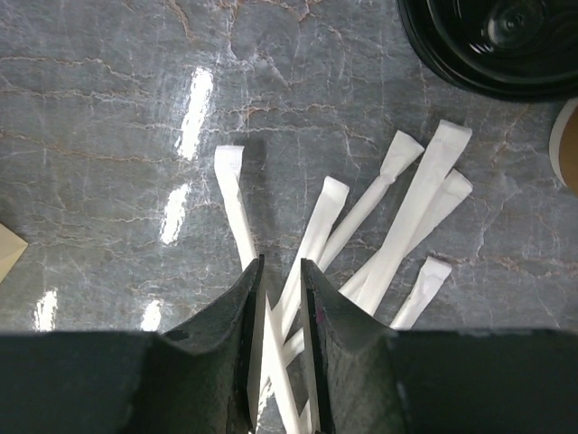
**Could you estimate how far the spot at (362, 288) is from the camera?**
About 19.4 centimeters.

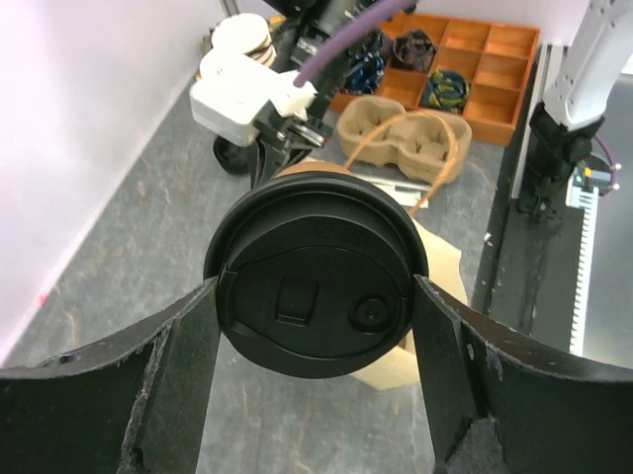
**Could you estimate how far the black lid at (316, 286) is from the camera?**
About 13.8 centimeters.

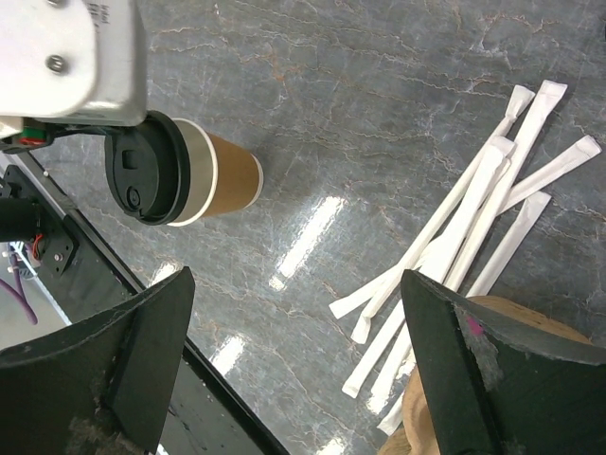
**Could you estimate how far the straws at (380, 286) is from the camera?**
About 32.4 centimeters.

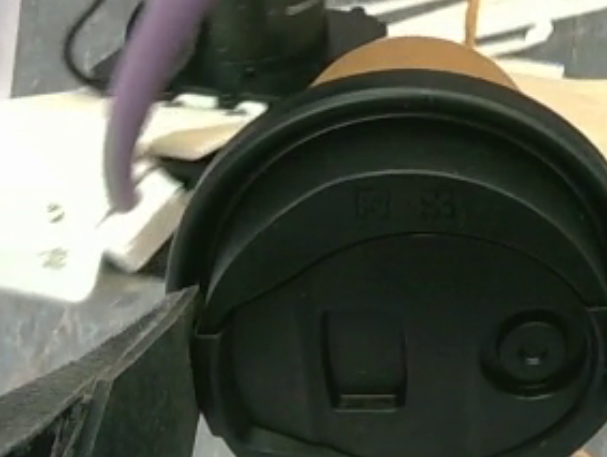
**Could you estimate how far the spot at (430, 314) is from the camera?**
About 13.9 centimeters.

